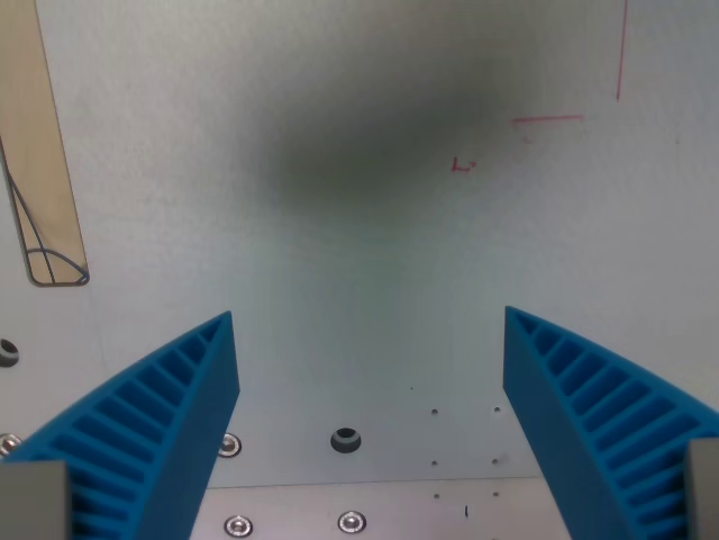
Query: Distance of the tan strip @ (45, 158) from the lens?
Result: 0.331m.
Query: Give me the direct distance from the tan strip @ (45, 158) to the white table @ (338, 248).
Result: Best guess: 0.149m.
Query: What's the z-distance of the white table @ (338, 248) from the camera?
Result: Somewhere near 0.352m.
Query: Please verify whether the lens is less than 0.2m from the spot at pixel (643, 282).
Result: no
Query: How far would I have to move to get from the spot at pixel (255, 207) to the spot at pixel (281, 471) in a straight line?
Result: About 0.163m.
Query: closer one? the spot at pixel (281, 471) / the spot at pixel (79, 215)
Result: The spot at pixel (79, 215) is nearer the lens.
